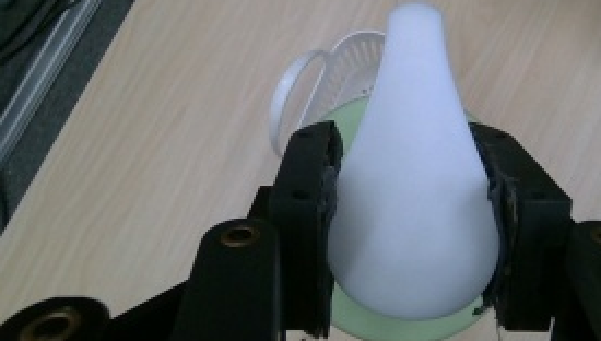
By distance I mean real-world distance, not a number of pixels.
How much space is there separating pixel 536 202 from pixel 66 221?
54.9cm

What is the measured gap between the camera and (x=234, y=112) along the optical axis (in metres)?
0.50

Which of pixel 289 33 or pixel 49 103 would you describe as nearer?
pixel 289 33

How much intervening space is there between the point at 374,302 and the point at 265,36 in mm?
446

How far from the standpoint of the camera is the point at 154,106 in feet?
1.72

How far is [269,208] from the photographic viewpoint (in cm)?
7.9

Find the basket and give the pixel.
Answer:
[304,79]

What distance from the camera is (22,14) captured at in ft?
4.44

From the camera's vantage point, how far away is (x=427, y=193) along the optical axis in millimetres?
87

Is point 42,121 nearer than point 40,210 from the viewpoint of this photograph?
No

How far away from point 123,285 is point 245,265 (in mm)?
493

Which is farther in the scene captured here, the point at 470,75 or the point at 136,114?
the point at 136,114

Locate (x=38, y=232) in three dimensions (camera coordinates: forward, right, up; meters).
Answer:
(0.546, -0.278, -0.065)

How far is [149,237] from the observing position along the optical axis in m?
0.52

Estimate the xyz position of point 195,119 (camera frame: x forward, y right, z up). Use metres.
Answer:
(0.512, -0.109, 0.055)

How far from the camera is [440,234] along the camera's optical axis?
0.276 feet

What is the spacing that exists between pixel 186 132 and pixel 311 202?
1.491ft

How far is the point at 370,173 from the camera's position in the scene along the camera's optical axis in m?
0.09
